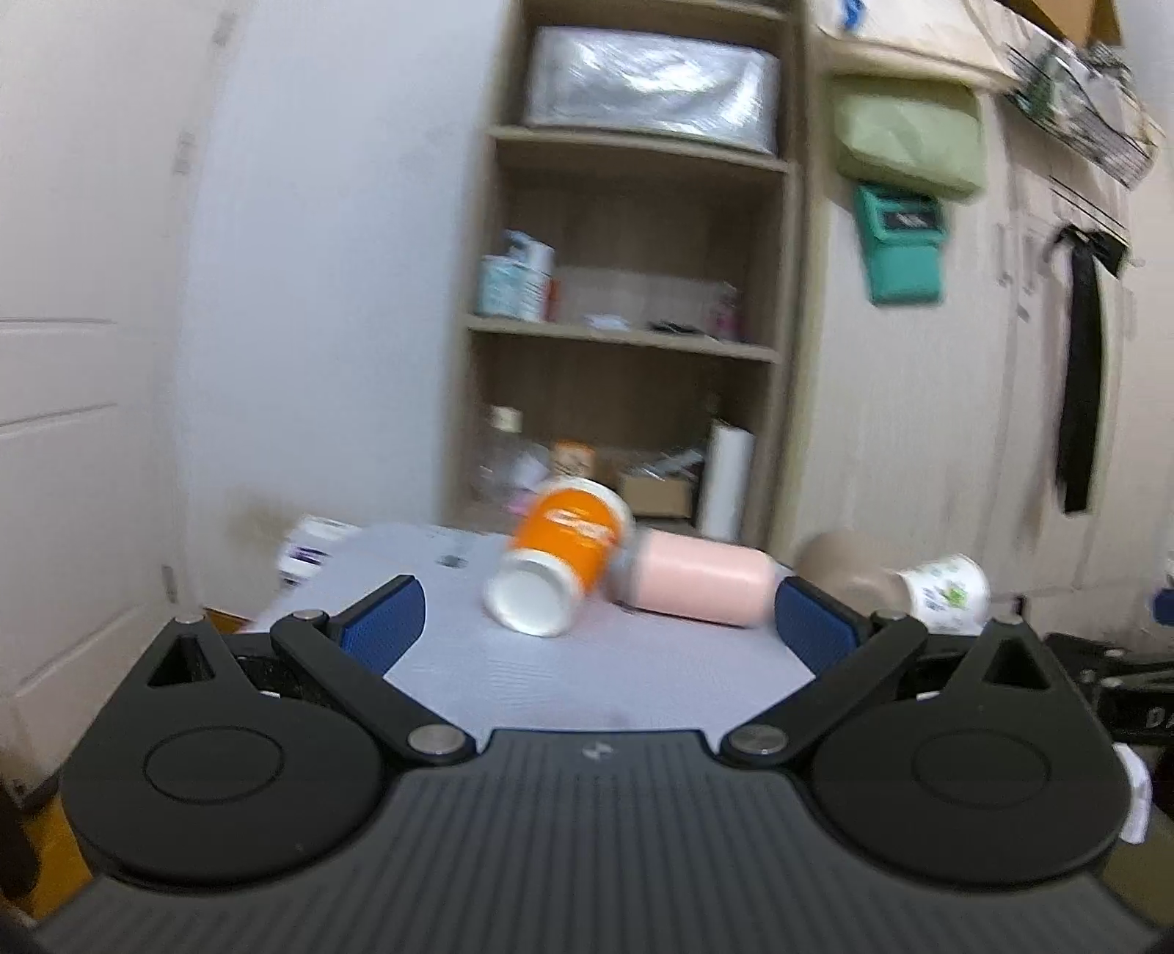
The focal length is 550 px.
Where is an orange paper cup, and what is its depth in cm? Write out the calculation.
Location: (560, 551)
Endpoints: (515, 534), (598, 580)
Span in pixels = √((598 - 515)² + (580 - 534)²) = 95 px
True span ≈ 6.9 cm
Distance = focal length × true span / span in pixels = 550 × 6.9 / 95 = 39.9 cm
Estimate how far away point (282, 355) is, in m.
1.158
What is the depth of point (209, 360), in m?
1.148
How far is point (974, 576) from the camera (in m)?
0.391
